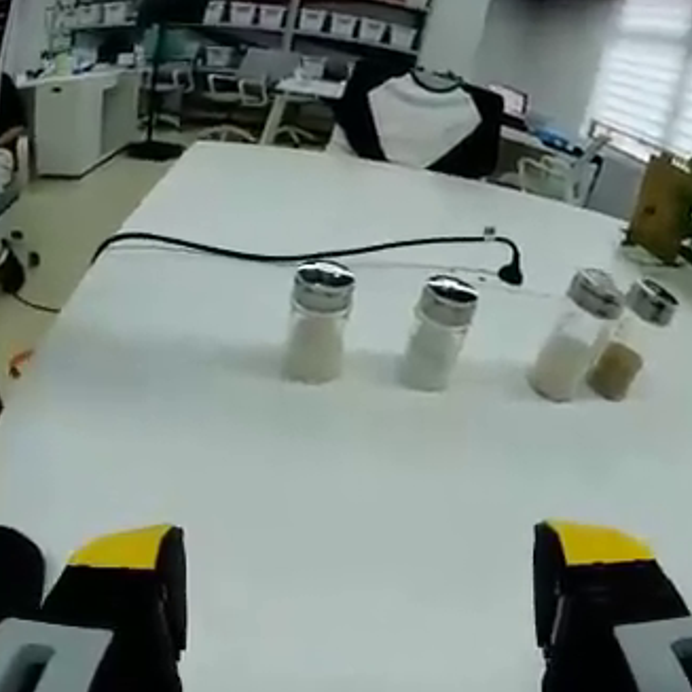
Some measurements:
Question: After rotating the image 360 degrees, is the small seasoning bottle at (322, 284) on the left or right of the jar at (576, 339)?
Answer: left

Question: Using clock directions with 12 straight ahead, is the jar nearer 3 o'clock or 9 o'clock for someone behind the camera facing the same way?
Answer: 3 o'clock

